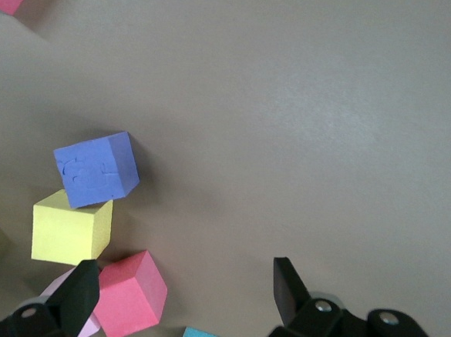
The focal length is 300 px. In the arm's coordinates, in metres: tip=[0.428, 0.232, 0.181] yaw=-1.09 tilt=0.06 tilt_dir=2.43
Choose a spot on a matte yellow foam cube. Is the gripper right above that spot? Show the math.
Matte yellow foam cube: pixel (69, 236)
Spot straight below the gripper: (204, 182)
Gap right in the image ≈ -0.135 m
Gap up in the image ≈ -0.043 m
Image right, in the arm's axes = (cos(yaw), sin(yaw)) = (cos(-1.09), sin(-1.09)) = (0.462, -0.887)
Image up, in the arm's axes = (-sin(yaw), cos(yaw)) = (0.887, 0.462)
Move = gap right * image right + gap up * image up = -0.135 * (0.462, -0.887) + (-0.043) * (0.887, 0.462) = (-0.101, 0.100) m
New position = tip + move = (0.428, 0.232) + (-0.101, 0.100) = (0.327, 0.332) m
Length of the move = sqrt((-0.101)^2 + 0.100^2) = 0.142 m
Lined up (within 0.02 m)? 0.142 >= 0.02, so no
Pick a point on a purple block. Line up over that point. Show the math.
Purple block: pixel (97, 168)
Spot straight below the gripper: (204, 182)
Gap right in the image ≈ -0.101 m
Gap up in the image ≈ 0.028 m
Image right, in the arm's axes = (cos(yaw), sin(yaw)) = (cos(-1.09), sin(-1.09)) = (0.462, -0.887)
Image up, in the arm's axes = (-sin(yaw), cos(yaw)) = (0.887, 0.462)
Move = gap right * image right + gap up * image up = -0.101 * (0.462, -0.887) + 0.028 * (0.887, 0.462) = (-0.022, 0.103) m
New position = tip + move = (0.428, 0.232) + (-0.022, 0.103) = (0.406, 0.335) m
Length of the move = sqrt((-0.022)^2 + 0.103^2) = 0.105 m
Already lined up (within 0.02 m)? 0.105 >= 0.02, so no
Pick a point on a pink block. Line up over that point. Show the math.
Pink block: pixel (132, 287)
Spot straight below the gripper: (204, 182)
Gap right in the image ≈ -0.073 m
Gap up in the image ≈ -0.099 m
Image right, in the arm's axes = (cos(yaw), sin(yaw)) = (cos(-1.09), sin(-1.09)) = (0.462, -0.887)
Image up, in the arm's axes = (-sin(yaw), cos(yaw)) = (0.887, 0.462)
Move = gap right * image right + gap up * image up = -0.073 * (0.462, -0.887) + (-0.099) * (0.887, 0.462) = (-0.122, 0.019) m
New position = tip + move = (0.428, 0.232) + (-0.122, 0.019) = (0.306, 0.251) m
Length of the move = sqrt((-0.122)^2 + 0.019^2) = 0.123 m
Already lined up (within 0.02 m)? 0.123 >= 0.02, so no
